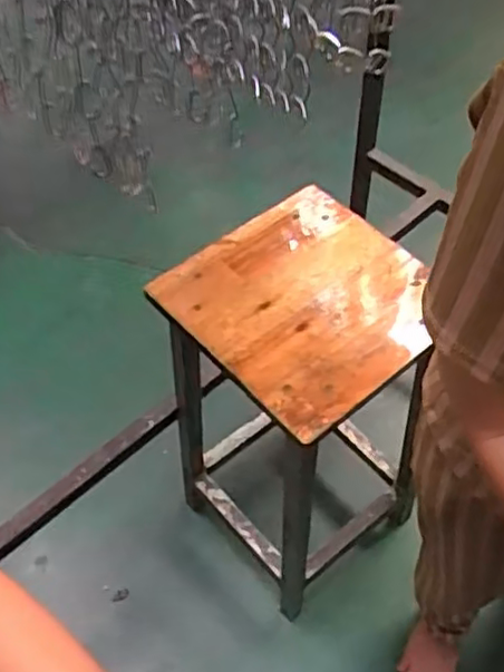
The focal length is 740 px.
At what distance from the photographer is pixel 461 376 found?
1.417 feet

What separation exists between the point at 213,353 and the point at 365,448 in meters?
0.54

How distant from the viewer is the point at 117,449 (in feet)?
3.60

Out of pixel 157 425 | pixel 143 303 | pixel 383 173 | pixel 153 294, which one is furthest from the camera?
pixel 143 303

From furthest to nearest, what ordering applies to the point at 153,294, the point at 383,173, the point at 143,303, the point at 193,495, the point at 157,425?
the point at 143,303 → the point at 383,173 → the point at 193,495 → the point at 157,425 → the point at 153,294

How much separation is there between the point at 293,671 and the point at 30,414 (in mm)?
866

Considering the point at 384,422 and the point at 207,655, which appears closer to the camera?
the point at 207,655

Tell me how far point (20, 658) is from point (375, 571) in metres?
1.03

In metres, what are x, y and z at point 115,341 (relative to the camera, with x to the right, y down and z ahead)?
(-0.312, 0.014, 1.710)

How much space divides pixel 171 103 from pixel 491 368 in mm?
464

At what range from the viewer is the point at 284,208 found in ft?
3.22

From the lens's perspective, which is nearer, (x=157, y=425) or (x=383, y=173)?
(x=157, y=425)

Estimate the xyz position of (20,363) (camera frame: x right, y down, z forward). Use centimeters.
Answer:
(-54.2, 6.7, 175.8)

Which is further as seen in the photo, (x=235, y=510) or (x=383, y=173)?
(x=383, y=173)

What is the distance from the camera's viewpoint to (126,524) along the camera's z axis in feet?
4.40

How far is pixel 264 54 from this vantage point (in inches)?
30.84

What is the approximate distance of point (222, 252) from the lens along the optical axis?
0.97m

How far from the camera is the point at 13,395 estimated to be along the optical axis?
1.74 meters

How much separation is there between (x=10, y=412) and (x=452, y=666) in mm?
1108

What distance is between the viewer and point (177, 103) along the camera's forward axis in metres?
0.75

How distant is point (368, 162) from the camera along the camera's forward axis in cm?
146.9

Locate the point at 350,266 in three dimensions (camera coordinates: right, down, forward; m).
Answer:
(0.125, -0.087, 0.944)

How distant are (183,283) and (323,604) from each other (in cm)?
65.8
